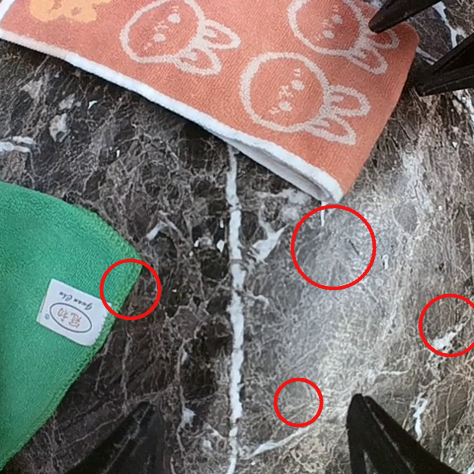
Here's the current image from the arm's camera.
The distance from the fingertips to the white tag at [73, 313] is 104 millimeters.
